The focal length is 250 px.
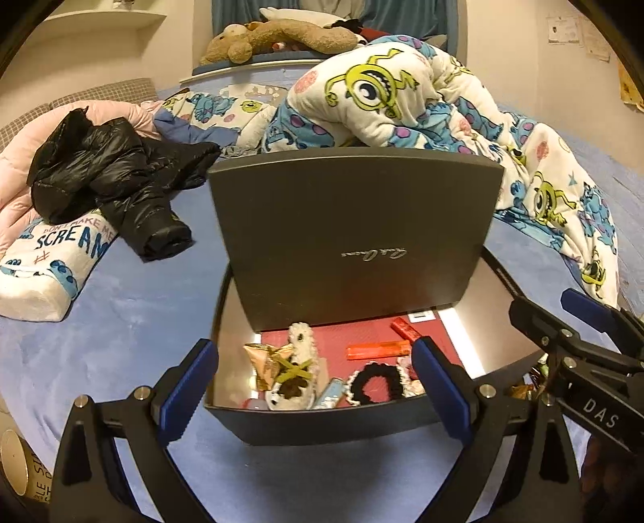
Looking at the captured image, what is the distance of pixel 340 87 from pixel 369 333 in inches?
20.36

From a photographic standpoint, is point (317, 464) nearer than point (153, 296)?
Yes

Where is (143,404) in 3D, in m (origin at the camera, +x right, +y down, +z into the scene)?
(-0.056, 0.044, 0.057)

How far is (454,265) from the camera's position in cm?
27.8

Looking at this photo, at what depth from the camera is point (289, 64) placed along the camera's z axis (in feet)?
2.970

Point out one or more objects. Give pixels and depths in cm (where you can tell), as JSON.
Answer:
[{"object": "white fluffy hair clip", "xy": [300, 342], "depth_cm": 27.0}, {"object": "orange lighter", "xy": [378, 350], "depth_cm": 28.1}, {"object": "printed pillow", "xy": [52, 262]}, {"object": "black scrunchie", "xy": [374, 382], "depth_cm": 25.3}, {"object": "black jacket", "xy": [109, 181]}, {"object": "dark grey box", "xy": [322, 423], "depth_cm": 14.8}]

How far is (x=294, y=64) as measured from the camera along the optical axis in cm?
89.7

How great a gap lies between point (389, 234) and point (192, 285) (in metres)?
0.323

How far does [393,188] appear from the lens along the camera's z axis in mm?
209

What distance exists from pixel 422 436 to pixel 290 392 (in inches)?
6.07

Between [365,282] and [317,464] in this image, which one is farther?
[365,282]

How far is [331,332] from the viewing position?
12.39 inches

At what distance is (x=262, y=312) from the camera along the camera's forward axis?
0.292 m

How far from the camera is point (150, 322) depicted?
1.036 feet

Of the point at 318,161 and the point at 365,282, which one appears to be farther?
the point at 365,282

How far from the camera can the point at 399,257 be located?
26.0cm

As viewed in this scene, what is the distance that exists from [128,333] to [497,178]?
1.768 ft

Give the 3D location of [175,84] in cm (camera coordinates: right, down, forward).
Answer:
(-83.3, -110.5, 98.6)
